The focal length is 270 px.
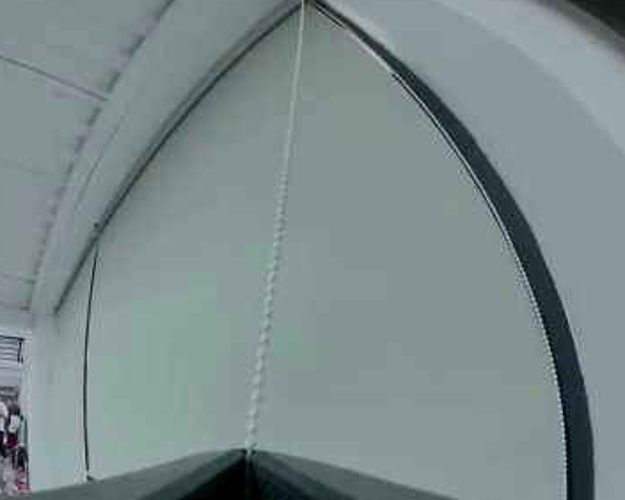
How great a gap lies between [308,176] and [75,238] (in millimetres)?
1893

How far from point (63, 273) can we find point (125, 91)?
5.588 feet

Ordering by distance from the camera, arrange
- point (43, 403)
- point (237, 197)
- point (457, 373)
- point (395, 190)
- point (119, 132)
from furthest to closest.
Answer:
point (43, 403)
point (119, 132)
point (237, 197)
point (395, 190)
point (457, 373)

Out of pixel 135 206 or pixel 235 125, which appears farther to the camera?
pixel 135 206

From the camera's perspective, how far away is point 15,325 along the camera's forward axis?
1.97 m

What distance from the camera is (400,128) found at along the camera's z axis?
1.607 ft

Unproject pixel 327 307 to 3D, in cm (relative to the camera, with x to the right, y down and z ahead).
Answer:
(2.6, 9.3, 43.8)

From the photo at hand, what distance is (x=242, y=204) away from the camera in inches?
25.45

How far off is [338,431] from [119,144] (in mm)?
1542

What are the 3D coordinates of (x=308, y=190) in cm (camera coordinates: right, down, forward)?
(-0.7, -11.8, 54.8)

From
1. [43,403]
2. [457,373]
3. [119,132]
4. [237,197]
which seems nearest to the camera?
[457,373]

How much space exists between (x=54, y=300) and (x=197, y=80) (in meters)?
2.55

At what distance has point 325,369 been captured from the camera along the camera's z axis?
0.40m

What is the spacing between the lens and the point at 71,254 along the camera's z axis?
1569 mm

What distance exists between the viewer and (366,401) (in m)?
0.35

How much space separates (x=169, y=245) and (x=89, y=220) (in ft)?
3.84

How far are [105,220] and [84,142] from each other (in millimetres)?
503

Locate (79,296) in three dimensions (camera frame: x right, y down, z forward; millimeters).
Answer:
(-1631, 246, 1430)

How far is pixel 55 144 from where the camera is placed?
3.858ft

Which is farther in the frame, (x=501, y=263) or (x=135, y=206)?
(x=135, y=206)

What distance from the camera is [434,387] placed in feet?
1.05

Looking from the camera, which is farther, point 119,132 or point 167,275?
point 119,132

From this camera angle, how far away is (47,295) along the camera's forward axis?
1.88 m
